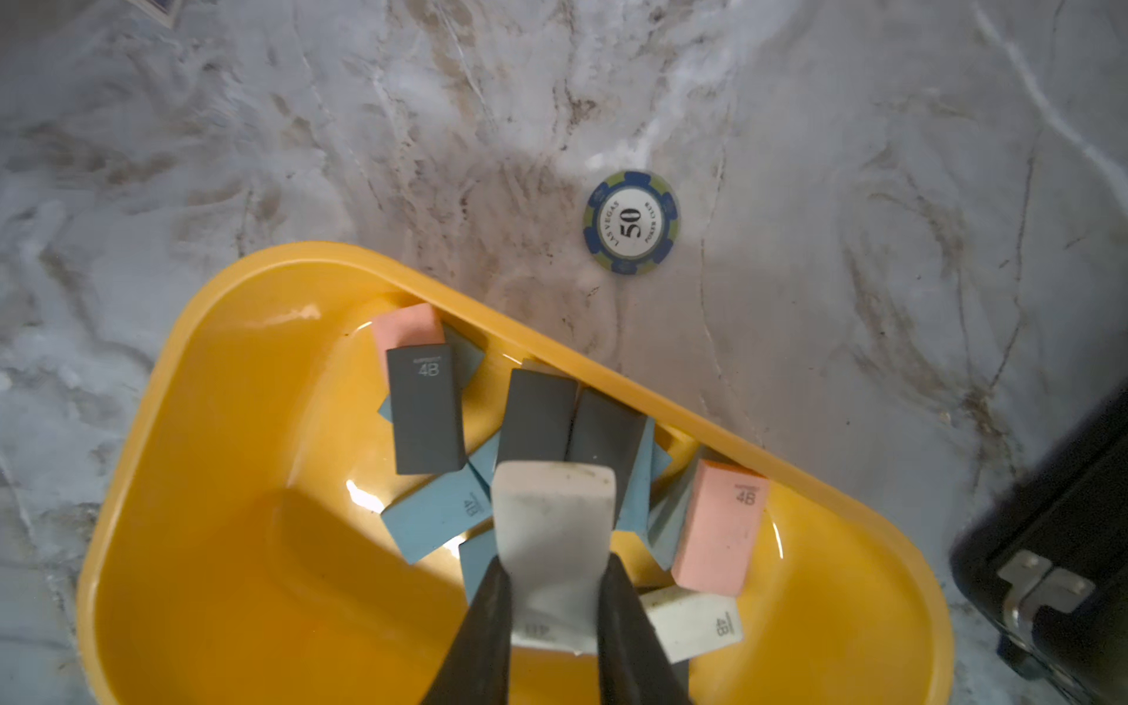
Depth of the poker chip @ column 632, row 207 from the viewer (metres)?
0.165 metres
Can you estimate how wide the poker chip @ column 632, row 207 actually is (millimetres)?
40 millimetres
